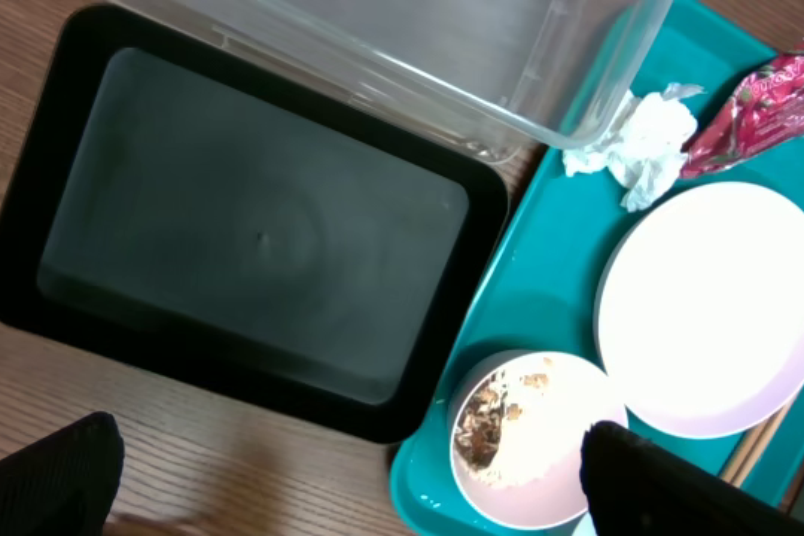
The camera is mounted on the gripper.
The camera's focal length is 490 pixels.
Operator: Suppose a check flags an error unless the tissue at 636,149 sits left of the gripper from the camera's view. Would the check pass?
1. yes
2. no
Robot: 2
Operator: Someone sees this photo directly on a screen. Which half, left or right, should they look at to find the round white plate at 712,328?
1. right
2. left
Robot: 1
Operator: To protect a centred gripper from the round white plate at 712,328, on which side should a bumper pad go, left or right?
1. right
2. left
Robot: 1
